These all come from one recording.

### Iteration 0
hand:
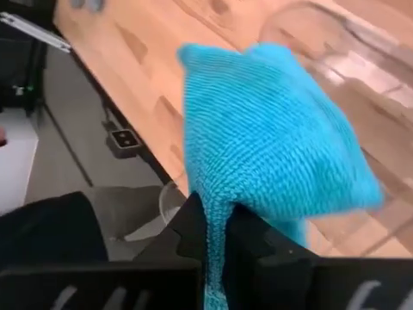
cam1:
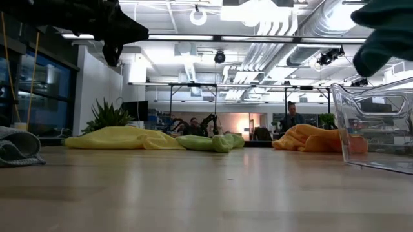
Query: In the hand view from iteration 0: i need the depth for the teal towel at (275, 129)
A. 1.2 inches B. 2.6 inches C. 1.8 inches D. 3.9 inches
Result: D
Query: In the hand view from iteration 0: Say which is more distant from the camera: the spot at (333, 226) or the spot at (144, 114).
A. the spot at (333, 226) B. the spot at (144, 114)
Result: B

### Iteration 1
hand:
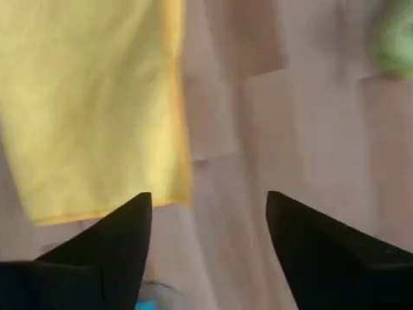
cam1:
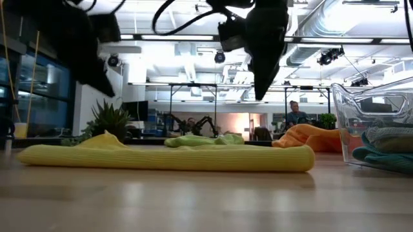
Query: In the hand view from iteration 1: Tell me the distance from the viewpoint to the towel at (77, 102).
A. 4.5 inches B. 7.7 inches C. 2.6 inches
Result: B
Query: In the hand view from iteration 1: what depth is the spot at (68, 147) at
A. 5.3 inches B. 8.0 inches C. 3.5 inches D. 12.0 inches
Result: B

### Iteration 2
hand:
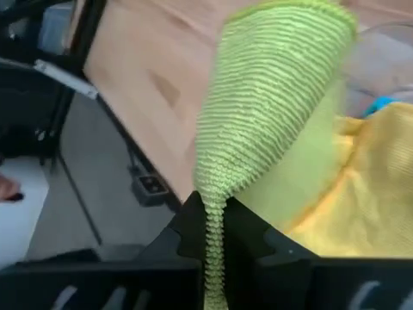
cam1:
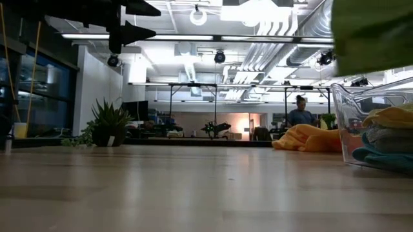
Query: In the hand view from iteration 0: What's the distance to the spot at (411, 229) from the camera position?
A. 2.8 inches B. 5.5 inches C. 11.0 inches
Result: C
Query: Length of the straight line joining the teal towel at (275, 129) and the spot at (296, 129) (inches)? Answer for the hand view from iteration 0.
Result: 0.3 inches.
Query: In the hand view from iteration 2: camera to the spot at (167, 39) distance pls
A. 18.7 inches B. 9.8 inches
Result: A
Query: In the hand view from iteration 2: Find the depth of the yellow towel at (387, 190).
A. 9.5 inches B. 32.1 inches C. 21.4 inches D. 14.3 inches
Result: A
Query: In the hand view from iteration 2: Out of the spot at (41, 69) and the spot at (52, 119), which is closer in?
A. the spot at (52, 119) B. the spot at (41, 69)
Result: B
